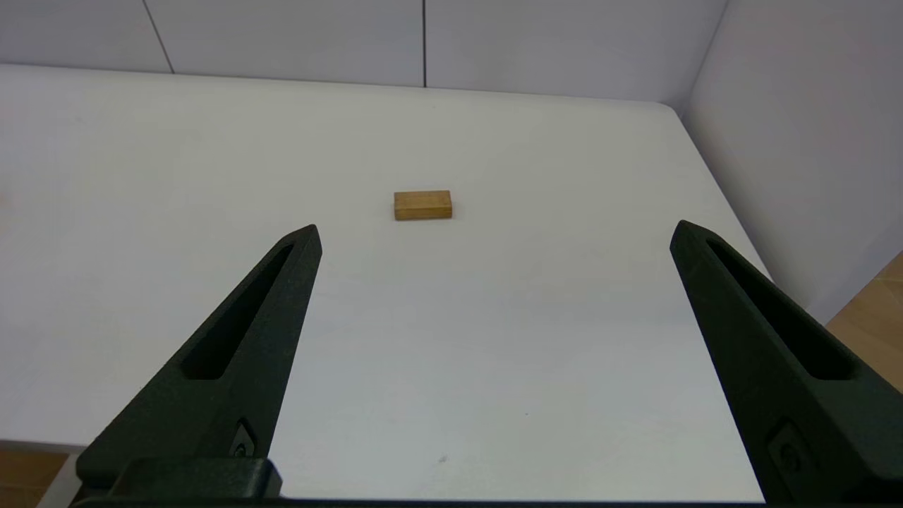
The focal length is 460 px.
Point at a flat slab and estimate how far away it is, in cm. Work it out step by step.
Location: (422, 205)
Opposite edges: (393, 206), (452, 204)
Apparent span = √((452 − 393)² + (206 − 204)²) = 59 px
Real span ≈ 5.8 cm
Distance = focal length × real span / apparent span = 460 × 5.8 / 59 = 45.2 cm
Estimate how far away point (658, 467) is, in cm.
28.3
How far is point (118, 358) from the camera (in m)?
0.34
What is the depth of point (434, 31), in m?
0.61
